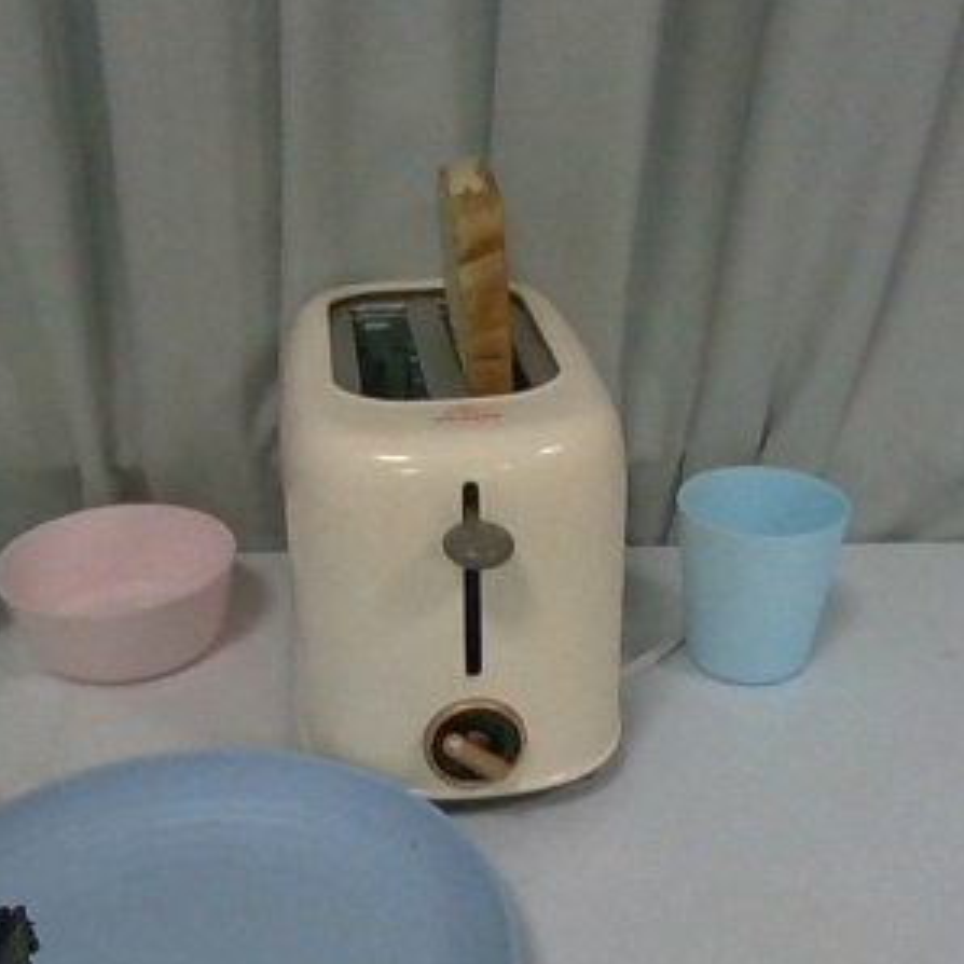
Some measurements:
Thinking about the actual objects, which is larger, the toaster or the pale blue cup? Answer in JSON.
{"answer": "toaster"}
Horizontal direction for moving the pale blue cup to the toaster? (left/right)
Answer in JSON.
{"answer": "left"}
